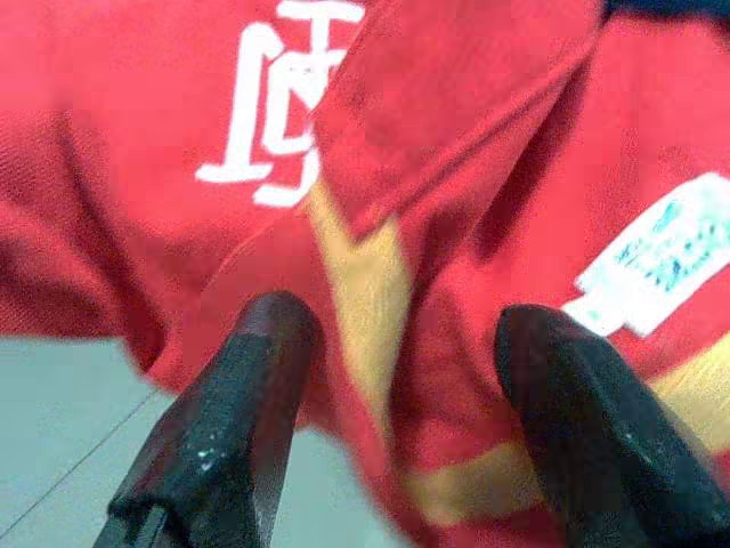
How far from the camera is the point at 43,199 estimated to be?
0.13 m

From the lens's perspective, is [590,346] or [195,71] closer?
[590,346]

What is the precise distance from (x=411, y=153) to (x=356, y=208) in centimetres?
1.6

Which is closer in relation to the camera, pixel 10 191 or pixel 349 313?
pixel 349 313

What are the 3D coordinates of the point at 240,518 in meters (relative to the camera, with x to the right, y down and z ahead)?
(-0.017, 0.033, 0.062)

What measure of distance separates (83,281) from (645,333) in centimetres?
14.5

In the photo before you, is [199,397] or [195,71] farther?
[195,71]

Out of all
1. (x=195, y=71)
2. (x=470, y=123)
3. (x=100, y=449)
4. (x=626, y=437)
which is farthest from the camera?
(x=100, y=449)

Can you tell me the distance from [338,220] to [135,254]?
0.07 m

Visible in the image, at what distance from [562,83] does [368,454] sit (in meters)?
0.09

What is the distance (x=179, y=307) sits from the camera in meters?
0.14

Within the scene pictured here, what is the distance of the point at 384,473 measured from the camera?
0.09 meters

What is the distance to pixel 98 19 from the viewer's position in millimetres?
148

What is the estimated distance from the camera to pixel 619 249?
0.347ft

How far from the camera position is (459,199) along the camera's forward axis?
95 millimetres

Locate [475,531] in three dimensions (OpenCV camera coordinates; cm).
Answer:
(2.4, 6.0, 10.7)

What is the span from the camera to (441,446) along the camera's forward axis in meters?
0.11

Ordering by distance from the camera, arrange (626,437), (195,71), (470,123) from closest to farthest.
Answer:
(626,437) → (470,123) → (195,71)

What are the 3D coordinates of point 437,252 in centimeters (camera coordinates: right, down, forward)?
(1.5, -0.4, 10.4)

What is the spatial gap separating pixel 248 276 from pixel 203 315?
2.5 cm

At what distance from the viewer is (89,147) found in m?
0.13

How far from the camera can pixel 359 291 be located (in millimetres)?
96
